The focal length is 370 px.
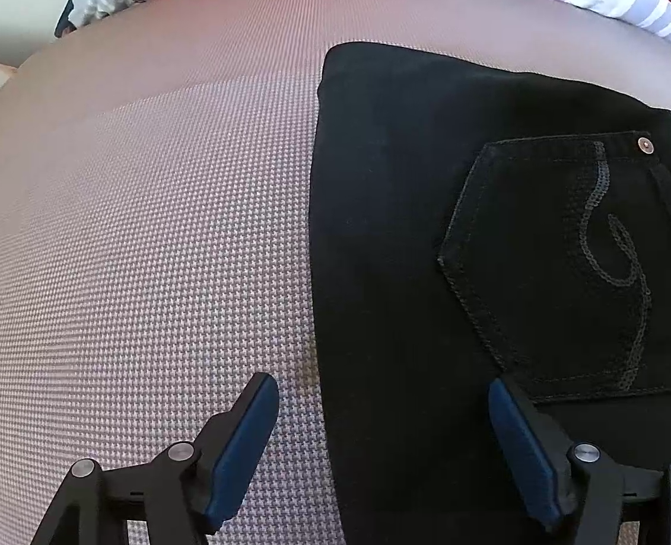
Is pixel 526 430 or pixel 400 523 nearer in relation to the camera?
pixel 526 430

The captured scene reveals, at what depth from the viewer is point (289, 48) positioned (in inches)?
9.37

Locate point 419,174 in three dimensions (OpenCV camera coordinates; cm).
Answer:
(3.9, -4.7, 16.5)

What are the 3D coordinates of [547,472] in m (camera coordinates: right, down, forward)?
(0.048, 0.047, 0.065)

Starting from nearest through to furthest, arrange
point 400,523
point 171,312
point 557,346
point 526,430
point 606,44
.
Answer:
point 526,430 < point 400,523 < point 557,346 < point 171,312 < point 606,44

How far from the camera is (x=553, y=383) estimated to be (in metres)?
0.122

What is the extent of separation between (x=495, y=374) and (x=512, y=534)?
0.214 ft

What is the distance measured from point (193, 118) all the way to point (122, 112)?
7.1 centimetres

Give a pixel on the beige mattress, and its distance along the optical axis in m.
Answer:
(113, 266), 0.159 m

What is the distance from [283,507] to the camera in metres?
0.113

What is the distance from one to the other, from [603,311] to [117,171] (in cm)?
27.1

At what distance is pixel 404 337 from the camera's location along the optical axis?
0.441ft

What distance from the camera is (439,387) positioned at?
0.410 ft

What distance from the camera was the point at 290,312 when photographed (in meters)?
0.147

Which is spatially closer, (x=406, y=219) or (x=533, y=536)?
(x=533, y=536)

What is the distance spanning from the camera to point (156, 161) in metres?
0.190

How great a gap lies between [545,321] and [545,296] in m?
0.011

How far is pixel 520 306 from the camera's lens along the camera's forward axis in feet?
0.442
